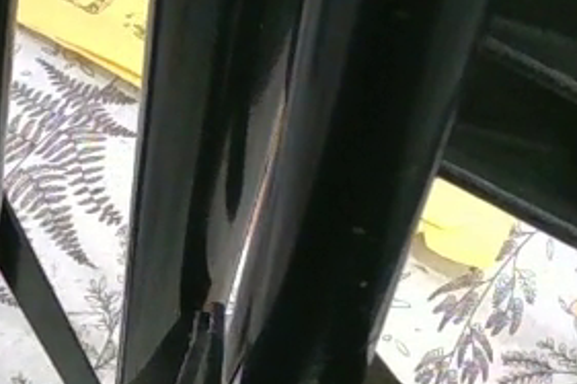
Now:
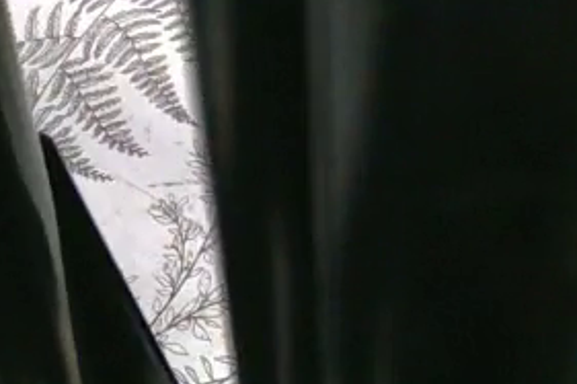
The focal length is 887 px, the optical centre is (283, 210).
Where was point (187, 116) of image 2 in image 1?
[88, 259]
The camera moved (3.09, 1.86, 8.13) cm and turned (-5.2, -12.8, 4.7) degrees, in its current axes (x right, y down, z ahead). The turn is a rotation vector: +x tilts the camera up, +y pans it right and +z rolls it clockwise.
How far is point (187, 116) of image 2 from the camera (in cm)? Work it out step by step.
In image 1: (88, 259)
Lens distortion: small
With the camera's turn undone = (88, 259) rotated by (5.2, 12.8, -4.7) degrees = (291, 185)
Disparity in x = 291 - 187 = 104 px
Pixels from centre = 291 - 283 = 8 px
Depth = (focal length * move right - pixels from centre * move ahead) / disparity = (887 * 3.09 - 8 * 8.13) / 104 = (2740.83 - 65.04) / 104 = 2675.79 / 104 = 25.7 cm
